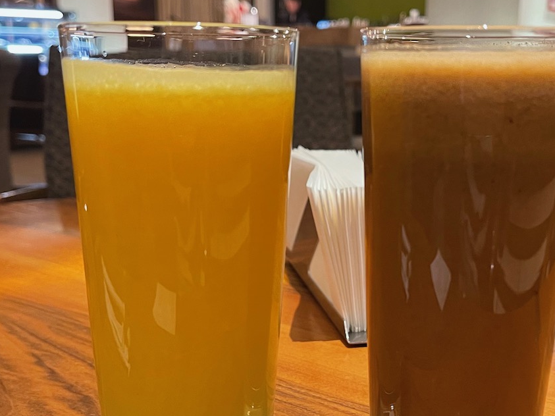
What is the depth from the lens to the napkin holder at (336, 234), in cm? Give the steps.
Edge pixels: (345, 149), (349, 344)
Real span parallel to the image plane ≈ 18.3 cm
Span in the image = √((349 − 345)² + (344 − 149)²) = 195 px
Focal length ≈ 740 px
Distance from the camera = focal length × real span / span in the image = 740 × 18.3 / 195 = 69.4 cm
